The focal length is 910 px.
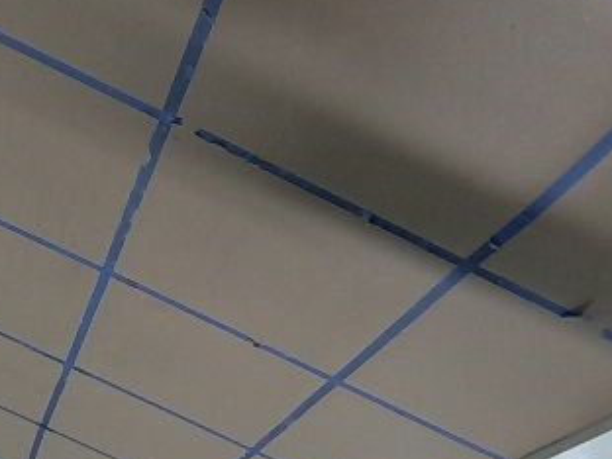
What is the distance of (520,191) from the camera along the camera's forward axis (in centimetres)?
60.1

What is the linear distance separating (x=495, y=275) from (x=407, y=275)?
0.067m

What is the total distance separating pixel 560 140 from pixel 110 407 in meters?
0.708

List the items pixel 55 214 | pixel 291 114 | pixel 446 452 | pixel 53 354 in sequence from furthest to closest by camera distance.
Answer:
pixel 53 354, pixel 446 452, pixel 55 214, pixel 291 114

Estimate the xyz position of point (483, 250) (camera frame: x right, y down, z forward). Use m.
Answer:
(0.123, 0.015, 0.657)

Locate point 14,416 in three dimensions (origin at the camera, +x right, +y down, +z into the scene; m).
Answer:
(-0.404, 0.260, 1.222)

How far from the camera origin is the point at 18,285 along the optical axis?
0.906 m

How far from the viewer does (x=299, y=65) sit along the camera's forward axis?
569mm

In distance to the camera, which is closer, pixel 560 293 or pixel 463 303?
pixel 560 293

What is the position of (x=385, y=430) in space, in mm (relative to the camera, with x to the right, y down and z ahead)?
(80, 203, 921)

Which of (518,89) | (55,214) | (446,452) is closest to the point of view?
(518,89)

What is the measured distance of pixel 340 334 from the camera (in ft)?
2.632

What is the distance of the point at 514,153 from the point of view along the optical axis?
578 mm

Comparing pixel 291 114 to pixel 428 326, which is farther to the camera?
pixel 428 326

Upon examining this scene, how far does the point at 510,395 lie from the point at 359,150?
0.304m

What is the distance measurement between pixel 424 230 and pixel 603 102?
0.549 ft

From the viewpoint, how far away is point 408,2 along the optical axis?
0.512 metres

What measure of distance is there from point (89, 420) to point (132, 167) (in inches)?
22.02

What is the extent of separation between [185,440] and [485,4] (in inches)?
29.31

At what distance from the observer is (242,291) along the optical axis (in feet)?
2.600

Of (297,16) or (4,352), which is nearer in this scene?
(297,16)

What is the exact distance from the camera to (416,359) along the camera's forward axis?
0.798 metres

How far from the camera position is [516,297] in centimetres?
68.8
